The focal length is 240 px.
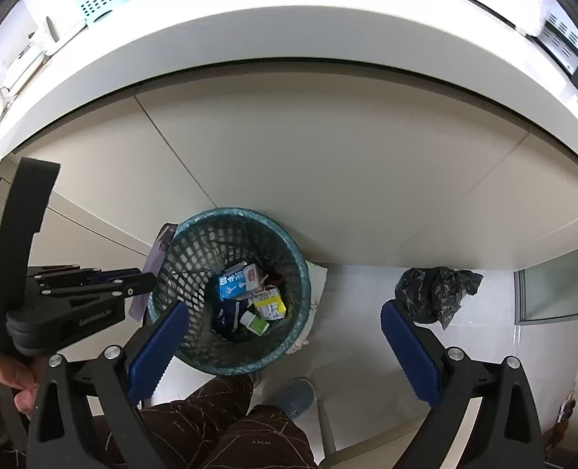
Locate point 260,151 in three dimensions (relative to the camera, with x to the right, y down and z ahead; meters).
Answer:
(-0.031, -0.090, 0.248)

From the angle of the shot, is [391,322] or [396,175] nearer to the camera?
[391,322]

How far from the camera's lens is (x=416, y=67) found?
0.106 metres

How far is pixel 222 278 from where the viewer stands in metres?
0.562

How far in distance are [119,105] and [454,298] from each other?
929 millimetres

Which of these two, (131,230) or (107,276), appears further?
(131,230)

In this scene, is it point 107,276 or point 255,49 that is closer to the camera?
point 255,49

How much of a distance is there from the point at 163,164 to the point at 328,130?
0.218 meters

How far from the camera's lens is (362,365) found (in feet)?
2.477

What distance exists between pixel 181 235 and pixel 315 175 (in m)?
0.261

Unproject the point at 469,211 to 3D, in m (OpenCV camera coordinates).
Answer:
(0.299, -0.039, 0.312)

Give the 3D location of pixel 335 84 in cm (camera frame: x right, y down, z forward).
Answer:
(3.5, -11.4, 15.3)

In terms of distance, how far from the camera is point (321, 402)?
2.325 feet

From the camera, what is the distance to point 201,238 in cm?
43.9

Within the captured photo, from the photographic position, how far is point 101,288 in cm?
12.0

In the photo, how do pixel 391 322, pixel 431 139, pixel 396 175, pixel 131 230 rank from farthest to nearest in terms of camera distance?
1. pixel 131 230
2. pixel 396 175
3. pixel 431 139
4. pixel 391 322

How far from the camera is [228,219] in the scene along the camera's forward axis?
41.4 cm

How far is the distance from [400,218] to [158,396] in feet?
3.682

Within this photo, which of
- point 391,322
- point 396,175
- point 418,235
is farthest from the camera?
point 418,235

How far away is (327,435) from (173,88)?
29.92 inches

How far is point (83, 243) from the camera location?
47.8 cm

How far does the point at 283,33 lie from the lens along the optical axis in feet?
0.327

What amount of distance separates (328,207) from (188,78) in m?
0.280
